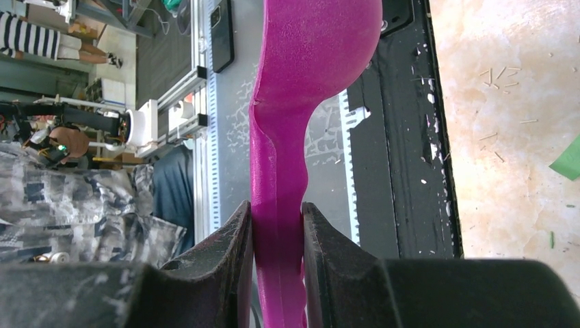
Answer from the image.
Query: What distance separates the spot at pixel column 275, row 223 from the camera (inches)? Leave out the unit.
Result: 4.7
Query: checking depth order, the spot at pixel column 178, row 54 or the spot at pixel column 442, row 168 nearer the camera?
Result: spot at pixel column 442, row 168
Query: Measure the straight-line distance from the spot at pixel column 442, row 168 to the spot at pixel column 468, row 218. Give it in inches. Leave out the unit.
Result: 2.3
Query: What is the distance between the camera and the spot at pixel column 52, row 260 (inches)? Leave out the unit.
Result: 28.5
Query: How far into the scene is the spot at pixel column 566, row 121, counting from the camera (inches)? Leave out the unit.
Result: 9.9
